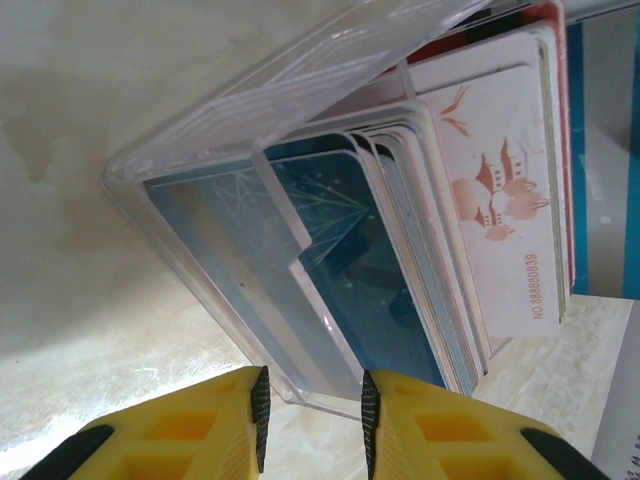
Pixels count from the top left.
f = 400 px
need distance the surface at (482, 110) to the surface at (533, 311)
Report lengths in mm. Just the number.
65
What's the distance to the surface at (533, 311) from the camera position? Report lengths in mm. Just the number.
114
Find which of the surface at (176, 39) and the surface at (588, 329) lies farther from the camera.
surface at (588, 329)
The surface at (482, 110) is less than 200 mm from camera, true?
Yes
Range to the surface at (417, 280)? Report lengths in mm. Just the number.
80
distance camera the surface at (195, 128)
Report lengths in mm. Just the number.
99
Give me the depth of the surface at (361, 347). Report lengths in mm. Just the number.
100
